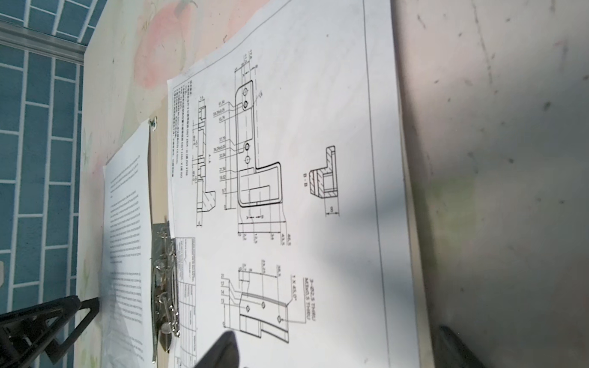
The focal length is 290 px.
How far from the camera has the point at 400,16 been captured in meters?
0.11

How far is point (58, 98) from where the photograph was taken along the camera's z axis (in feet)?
2.31

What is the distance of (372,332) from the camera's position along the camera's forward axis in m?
0.11

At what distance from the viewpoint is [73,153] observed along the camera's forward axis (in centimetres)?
70.8

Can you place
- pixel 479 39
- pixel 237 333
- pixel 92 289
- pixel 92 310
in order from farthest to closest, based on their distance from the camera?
pixel 92 289 → pixel 92 310 → pixel 237 333 → pixel 479 39

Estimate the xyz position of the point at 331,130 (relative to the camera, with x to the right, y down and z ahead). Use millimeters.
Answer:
(18, -23, 130)

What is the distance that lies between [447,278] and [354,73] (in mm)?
84

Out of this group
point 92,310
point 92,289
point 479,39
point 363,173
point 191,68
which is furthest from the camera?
point 92,289

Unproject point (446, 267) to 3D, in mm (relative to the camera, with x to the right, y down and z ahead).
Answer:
(51, 26, 90)

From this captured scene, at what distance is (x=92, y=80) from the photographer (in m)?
0.59

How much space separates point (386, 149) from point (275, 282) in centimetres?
9.0

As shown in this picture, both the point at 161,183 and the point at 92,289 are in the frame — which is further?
the point at 92,289

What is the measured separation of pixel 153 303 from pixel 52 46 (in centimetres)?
67.8

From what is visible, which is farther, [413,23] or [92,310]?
[92,310]

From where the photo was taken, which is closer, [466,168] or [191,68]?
[466,168]

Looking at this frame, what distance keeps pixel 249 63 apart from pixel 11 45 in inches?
29.60

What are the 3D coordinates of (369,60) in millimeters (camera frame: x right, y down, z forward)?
(32, -48, 115)

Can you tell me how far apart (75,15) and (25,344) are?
563 mm

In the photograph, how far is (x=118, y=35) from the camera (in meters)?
0.46

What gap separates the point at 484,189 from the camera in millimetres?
82

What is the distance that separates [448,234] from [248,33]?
0.16 meters

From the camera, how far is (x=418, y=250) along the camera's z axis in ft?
0.32

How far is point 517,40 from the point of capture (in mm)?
76
